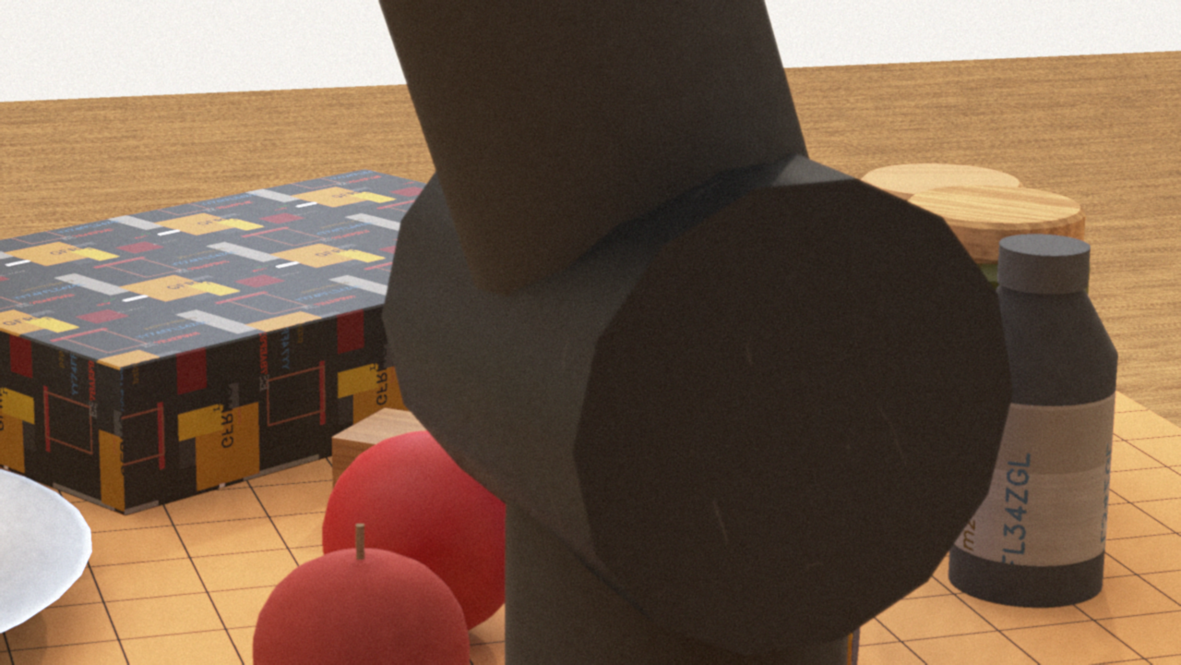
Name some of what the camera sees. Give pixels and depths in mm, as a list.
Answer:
- bottle (1046, 438): 907 mm

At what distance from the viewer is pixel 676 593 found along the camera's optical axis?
1.854 ft

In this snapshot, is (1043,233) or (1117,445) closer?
(1043,233)

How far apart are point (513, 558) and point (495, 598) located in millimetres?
253

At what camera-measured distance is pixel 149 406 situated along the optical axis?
0.997 m

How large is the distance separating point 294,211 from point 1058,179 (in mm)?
3845

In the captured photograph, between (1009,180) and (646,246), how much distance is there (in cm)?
56.9

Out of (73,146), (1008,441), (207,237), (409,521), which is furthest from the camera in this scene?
(73,146)

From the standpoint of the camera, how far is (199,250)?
115.1 cm

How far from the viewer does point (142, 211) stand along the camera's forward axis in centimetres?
460.4

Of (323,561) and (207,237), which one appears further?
(207,237)

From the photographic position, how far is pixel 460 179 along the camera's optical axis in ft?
1.888

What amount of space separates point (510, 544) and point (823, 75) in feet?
17.573

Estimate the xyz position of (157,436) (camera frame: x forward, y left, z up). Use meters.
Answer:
(1.002, 0.157, -0.038)

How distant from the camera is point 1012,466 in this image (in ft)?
2.991

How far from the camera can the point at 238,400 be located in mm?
1027

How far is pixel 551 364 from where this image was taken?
1.837 feet

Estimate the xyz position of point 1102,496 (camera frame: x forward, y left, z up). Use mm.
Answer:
(924, -171, -55)
